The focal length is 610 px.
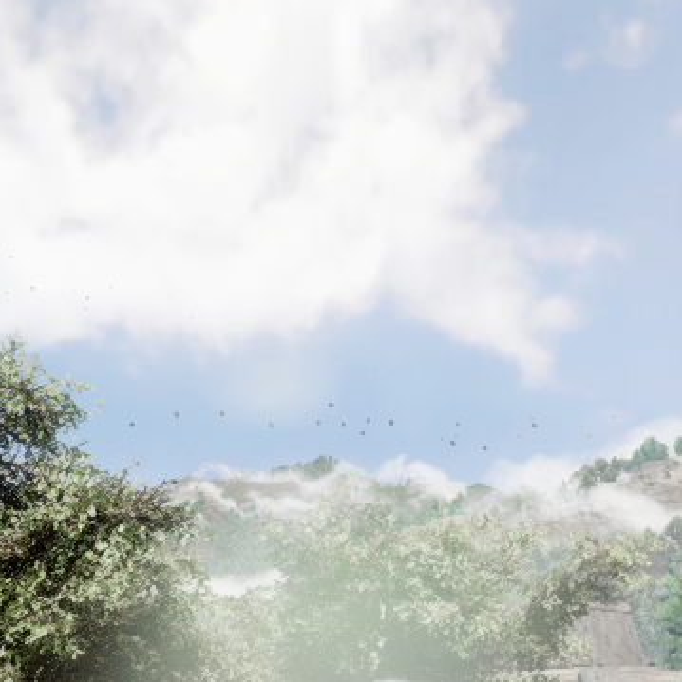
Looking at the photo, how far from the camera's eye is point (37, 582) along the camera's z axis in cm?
530

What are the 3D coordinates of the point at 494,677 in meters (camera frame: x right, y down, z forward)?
(2.86, 6.38, 10.75)

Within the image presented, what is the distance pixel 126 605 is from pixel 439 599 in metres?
7.13

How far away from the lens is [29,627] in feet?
15.8

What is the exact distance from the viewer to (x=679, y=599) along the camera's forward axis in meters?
31.5

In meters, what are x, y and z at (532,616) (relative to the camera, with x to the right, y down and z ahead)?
(3.79, 5.60, 11.72)

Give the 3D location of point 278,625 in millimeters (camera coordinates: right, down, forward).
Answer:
(-1177, 5355, 10461)

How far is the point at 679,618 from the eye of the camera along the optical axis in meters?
31.0

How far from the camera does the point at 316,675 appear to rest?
37.6 ft

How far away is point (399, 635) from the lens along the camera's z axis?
10.5m

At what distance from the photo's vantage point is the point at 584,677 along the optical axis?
15.1m

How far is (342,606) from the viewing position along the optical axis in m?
10.9

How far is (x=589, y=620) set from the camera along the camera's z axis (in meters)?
31.9
